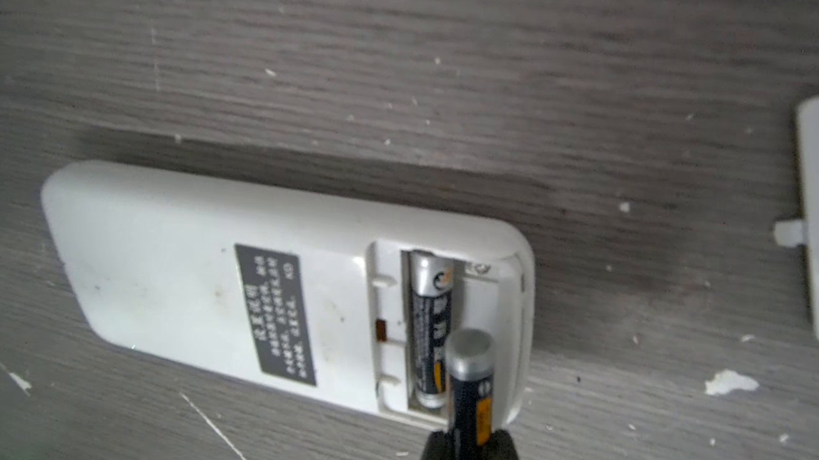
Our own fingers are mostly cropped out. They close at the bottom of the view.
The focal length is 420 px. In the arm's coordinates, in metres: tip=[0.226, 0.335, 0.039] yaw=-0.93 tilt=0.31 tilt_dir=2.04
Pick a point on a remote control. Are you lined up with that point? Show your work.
Remote control: at (187, 273)
Going straight down, the gripper lands at: (493, 369)
Offset right in the image ~ -0.073 m
Offset up in the image ~ 0.029 m
Image right, in the arm's axes = (cos(yaw), sin(yaw)) = (cos(-0.93), sin(-0.93)) = (0.598, -0.802)
Image up, in the arm's axes = (-sin(yaw), cos(yaw)) = (0.802, 0.598)
Move = offset right * image right + offset up * image up = -0.073 * (0.598, -0.802) + 0.029 * (0.802, 0.598) = (-0.020, 0.076) m
Target = tip + move = (0.226, 0.335) + (-0.020, 0.076) = (0.206, 0.411) m
Length of the move = sqrt((-0.020)**2 + 0.076**2) = 0.079 m
Lined up (within 0.02 m)? 0.079 >= 0.02, so no
